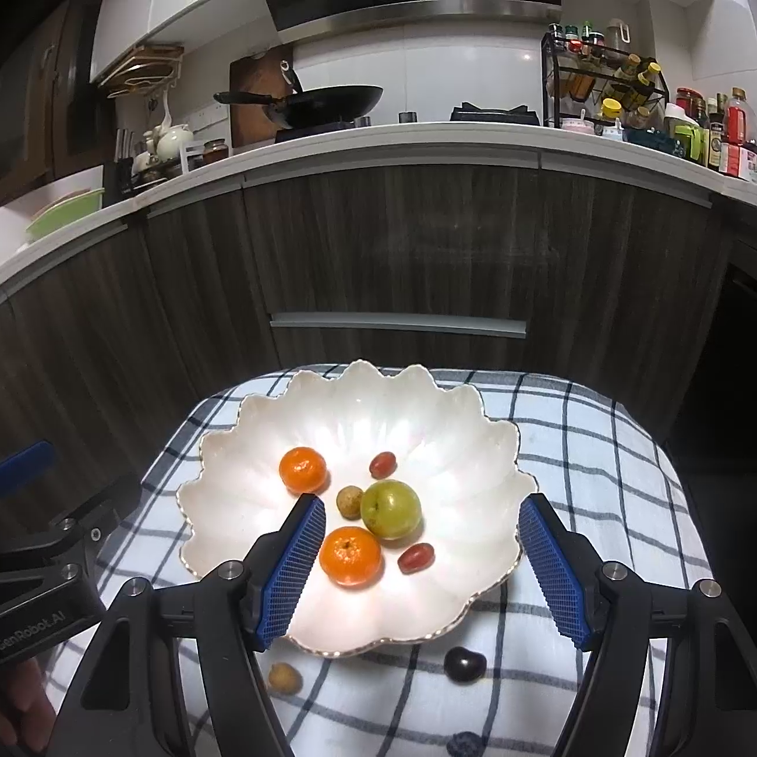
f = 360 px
Prompt: Is the green plum's width under 2.2 cm? (Y/N)
Response: N

Prompt: Which of these is closer to the viewer: the checked cloth or the green plum?
Response: the green plum

